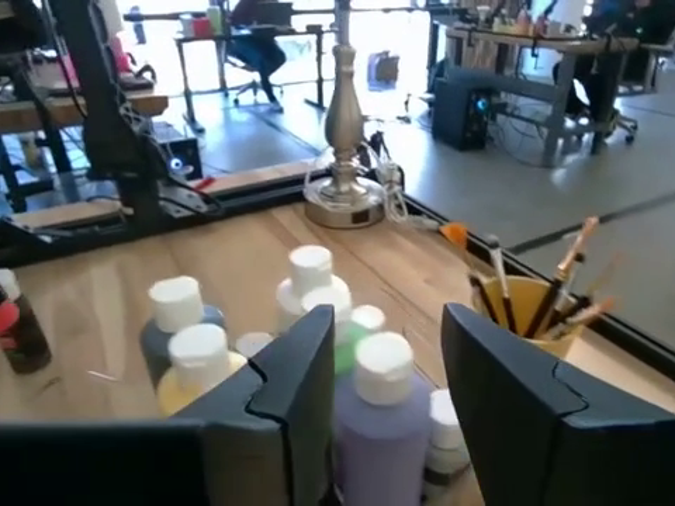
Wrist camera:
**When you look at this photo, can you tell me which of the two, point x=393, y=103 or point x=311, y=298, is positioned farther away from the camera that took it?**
point x=393, y=103

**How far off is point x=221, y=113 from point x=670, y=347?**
4.35 m

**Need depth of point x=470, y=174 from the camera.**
3.04 m

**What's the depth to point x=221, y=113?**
4.30 m

